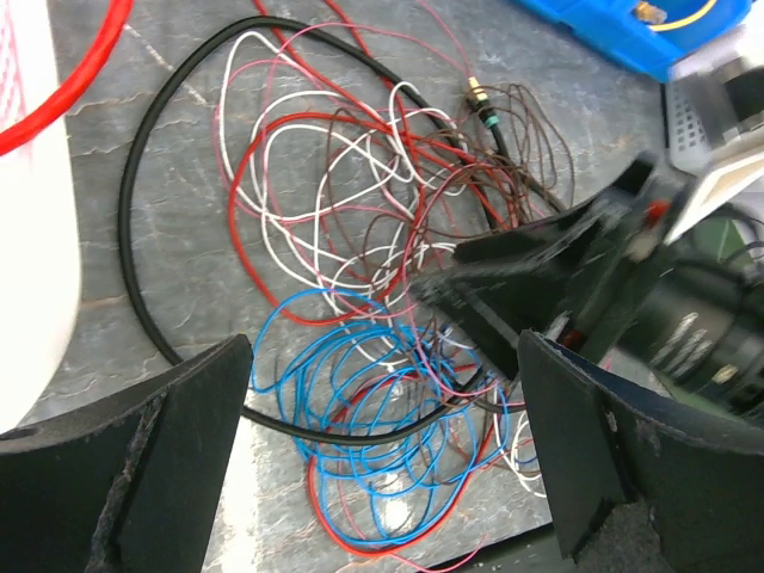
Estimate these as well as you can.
Between saying the blue bin at column 605, row 24 is on the photo's right and saying it is on the photo's left, which is the mistake, the first or the second?
the second
Hit the blue bin at column 605, row 24 sideways toward the nearest side edge of the frame. Which way is that, right or left?
right
Is 'go left' good advice for getting the gripper to the small connector at column 479, row 102, judging by the camera view?
no
